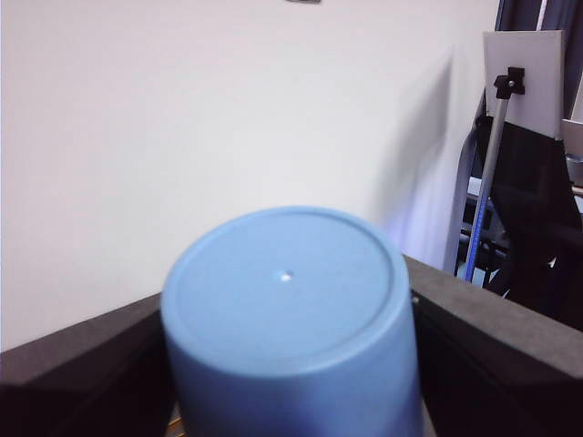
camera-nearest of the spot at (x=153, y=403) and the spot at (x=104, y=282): The spot at (x=153, y=403).
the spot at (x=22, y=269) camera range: 0.575 meters.
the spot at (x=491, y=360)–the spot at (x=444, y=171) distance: 1.290 meters.
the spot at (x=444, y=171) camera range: 1.293 meters.
